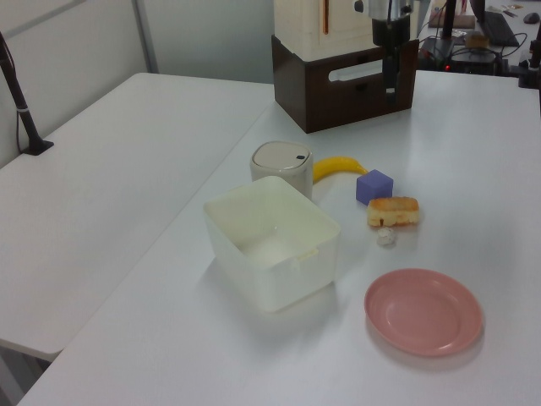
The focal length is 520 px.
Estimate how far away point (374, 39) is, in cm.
105.6
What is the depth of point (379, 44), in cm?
104.7
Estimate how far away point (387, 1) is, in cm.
98.3
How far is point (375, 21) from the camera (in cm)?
104.3
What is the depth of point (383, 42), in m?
1.038
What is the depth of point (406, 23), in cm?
101.9
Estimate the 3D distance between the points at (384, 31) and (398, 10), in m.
0.049
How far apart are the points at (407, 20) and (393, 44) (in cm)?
5.0
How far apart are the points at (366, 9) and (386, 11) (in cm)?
5.4
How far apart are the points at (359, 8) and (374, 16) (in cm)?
5.9
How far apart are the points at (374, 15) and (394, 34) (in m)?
0.053
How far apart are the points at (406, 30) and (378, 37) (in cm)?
5.5
